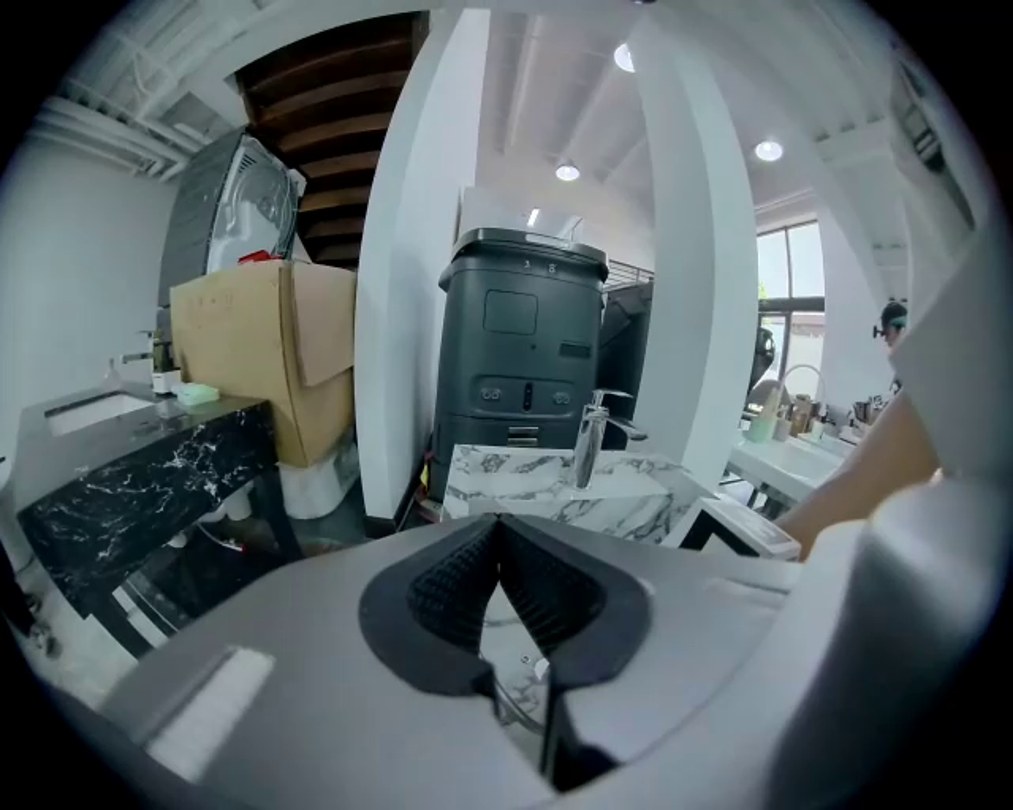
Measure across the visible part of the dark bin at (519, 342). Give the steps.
True size ≈ 52.2 cm
Edges: (440, 361), (597, 371)
Size in pixels = √((597 - 440)² + (371 - 361)²) = 157 px
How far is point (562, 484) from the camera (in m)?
0.40
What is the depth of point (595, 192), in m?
4.06
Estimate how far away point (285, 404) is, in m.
0.41
